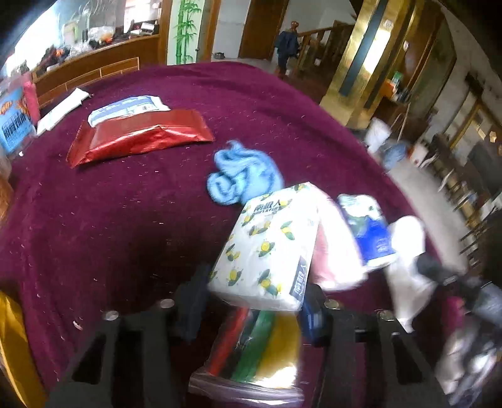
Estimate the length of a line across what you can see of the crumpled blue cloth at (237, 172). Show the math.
True span ≈ 5.8 cm
Edges: (206, 186), (271, 158)
Span in the image = sqrt((271 - 206)^2 + (186 - 158)^2) = 71 px
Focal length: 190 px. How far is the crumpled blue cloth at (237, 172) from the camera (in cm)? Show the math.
Distance = focal length * true span / span in the image = 190 * 5.8 / 71 = 15.5 cm
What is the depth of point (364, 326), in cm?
6.1
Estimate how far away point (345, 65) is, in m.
1.30
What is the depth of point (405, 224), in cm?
14.5
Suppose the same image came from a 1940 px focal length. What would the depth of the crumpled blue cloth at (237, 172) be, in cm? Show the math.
Distance = focal length * true span / span in the image = 1940 * 5.8 / 71 = 158.5 cm
